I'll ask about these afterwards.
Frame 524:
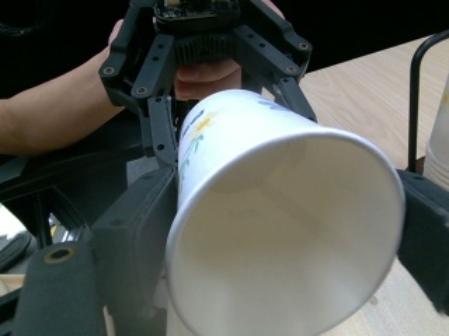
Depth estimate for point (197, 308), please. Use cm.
7.9
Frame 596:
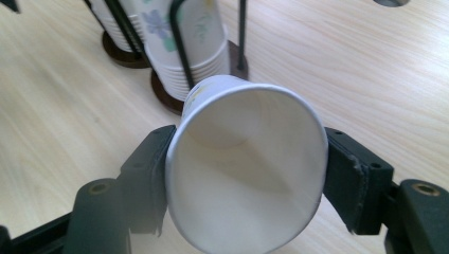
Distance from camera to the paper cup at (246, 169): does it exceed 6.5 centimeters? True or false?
true
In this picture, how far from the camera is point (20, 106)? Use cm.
26.2
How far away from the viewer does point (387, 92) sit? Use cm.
23.1
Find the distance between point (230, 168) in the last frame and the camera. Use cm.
13.5
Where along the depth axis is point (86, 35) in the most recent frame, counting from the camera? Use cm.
30.5
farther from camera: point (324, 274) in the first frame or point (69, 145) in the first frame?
point (69, 145) in the first frame
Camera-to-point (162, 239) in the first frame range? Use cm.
7.5
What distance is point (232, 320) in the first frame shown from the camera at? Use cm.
8.4
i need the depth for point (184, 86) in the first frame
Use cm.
20.8
